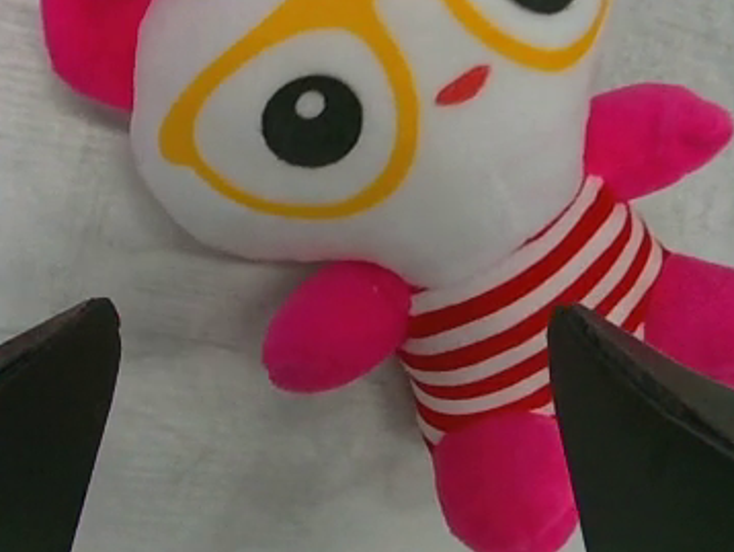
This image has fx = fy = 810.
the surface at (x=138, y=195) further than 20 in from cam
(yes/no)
No

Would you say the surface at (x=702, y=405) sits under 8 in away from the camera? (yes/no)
Yes

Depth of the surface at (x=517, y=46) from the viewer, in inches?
6.6 in

